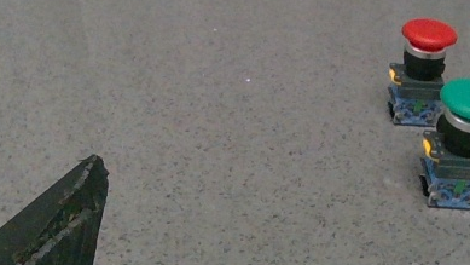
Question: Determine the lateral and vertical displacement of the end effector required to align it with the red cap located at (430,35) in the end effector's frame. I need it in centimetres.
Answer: Move 11.4 cm right and 8.4 cm down.

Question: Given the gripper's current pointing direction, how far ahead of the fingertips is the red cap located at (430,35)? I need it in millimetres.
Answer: 225 mm or so.

